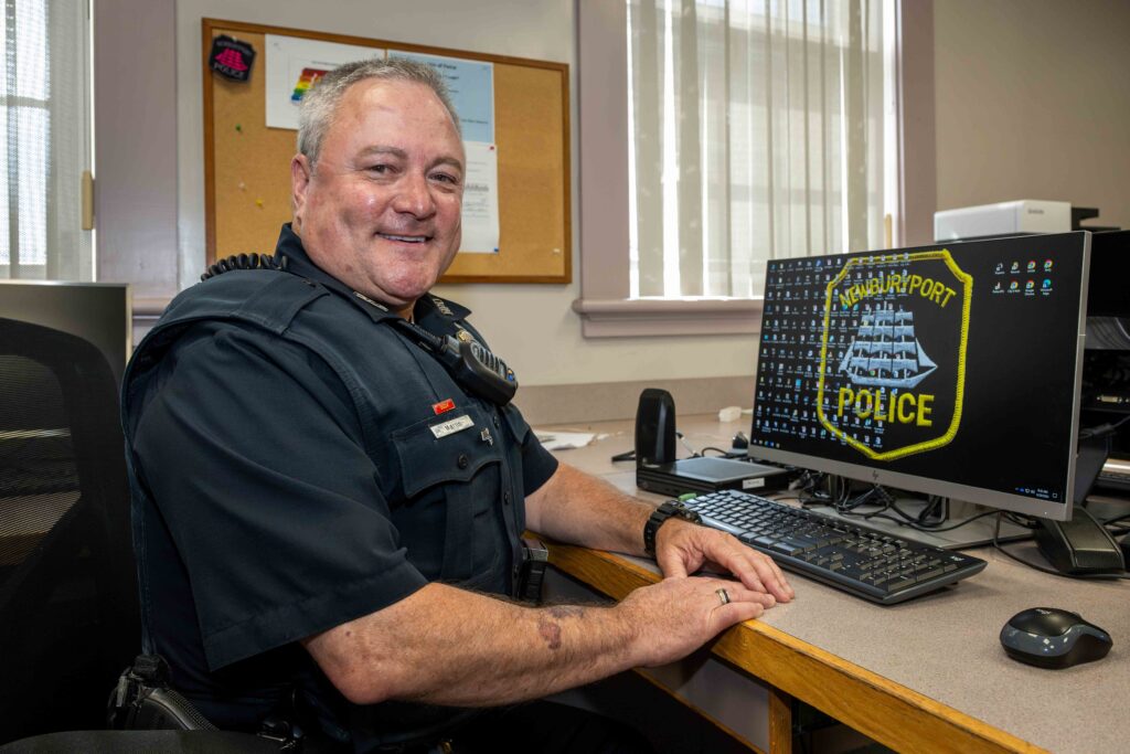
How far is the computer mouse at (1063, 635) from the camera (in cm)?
65.5
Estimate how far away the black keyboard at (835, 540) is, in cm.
90.7
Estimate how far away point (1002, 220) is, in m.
2.098
